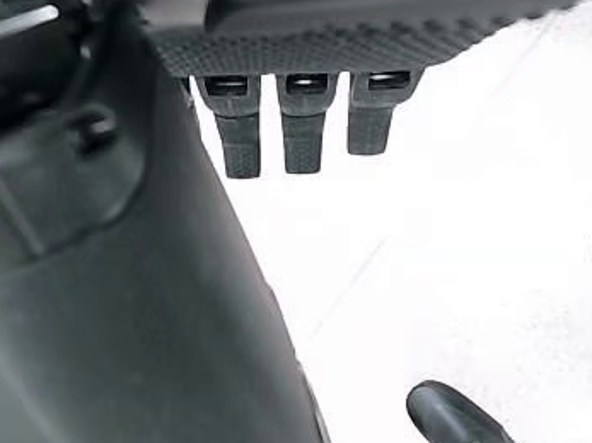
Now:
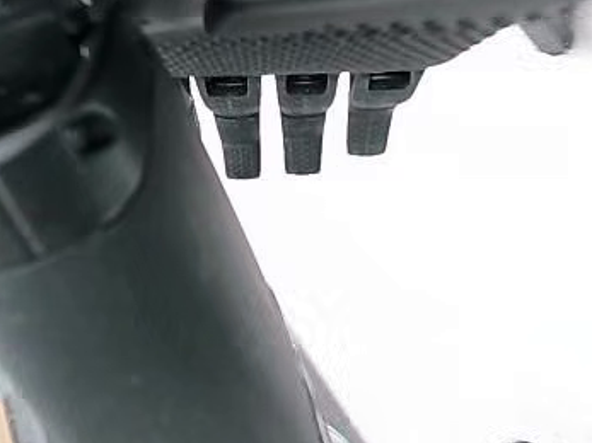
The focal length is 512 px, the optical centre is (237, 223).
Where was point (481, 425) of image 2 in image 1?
[390, 372]
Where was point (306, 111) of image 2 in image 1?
on the gripper
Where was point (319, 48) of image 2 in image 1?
on the gripper
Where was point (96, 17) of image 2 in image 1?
on the gripper
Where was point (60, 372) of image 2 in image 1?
on the gripper
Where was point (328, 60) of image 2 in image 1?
on the gripper
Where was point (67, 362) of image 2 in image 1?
on the gripper
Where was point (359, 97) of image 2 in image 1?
on the gripper
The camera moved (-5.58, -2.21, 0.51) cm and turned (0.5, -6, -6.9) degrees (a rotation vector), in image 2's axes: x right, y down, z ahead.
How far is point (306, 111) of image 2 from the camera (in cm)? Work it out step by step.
In image 1: it moves with the camera, so can't triangulate
Estimated depth ≈ 14.7 cm
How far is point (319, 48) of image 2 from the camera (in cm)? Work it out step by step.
In image 1: it moves with the camera, so can't triangulate
Estimated depth ≈ 7.9 cm
